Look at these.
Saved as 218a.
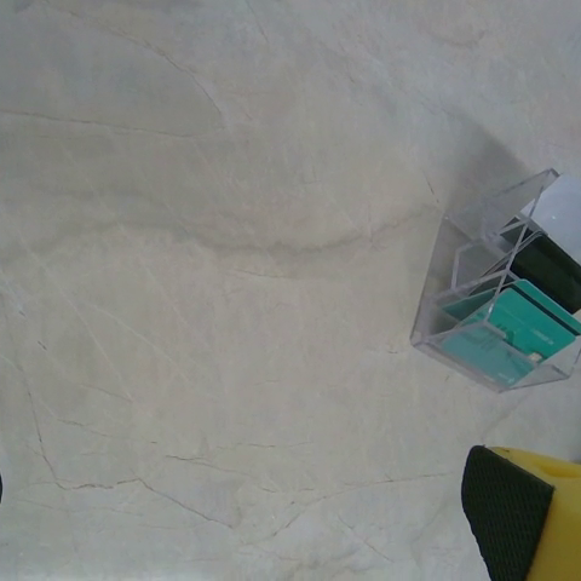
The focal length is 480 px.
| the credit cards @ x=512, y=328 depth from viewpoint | 303mm |
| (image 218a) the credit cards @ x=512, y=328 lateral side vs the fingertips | right |
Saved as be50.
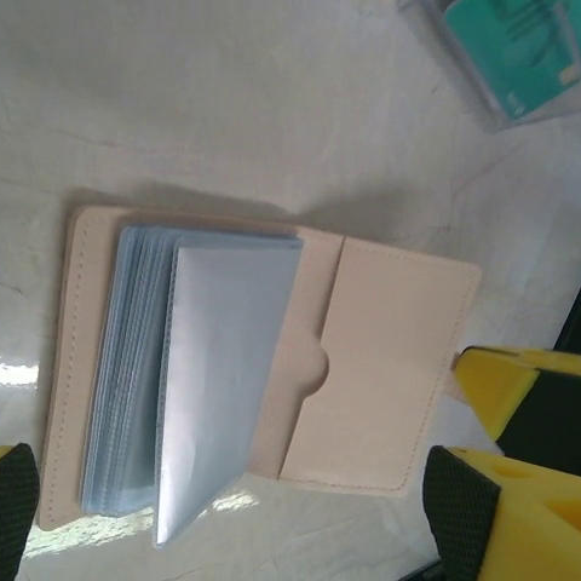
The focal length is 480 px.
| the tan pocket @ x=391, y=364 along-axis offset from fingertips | 87mm |
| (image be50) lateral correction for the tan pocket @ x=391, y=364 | right |
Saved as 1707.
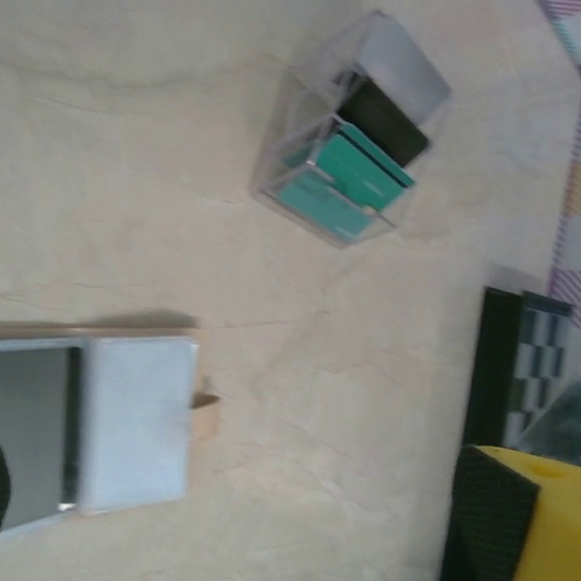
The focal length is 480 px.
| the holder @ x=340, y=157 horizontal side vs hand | right |
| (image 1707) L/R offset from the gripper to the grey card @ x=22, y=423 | left: 98mm |
